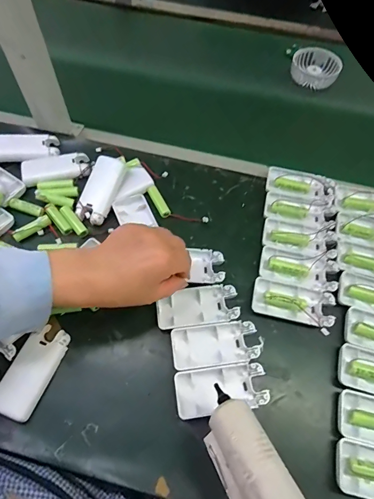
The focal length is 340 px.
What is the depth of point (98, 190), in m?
0.45
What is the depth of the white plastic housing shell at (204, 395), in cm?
35.4
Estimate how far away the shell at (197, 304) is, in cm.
39.8
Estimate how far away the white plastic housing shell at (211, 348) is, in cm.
37.6
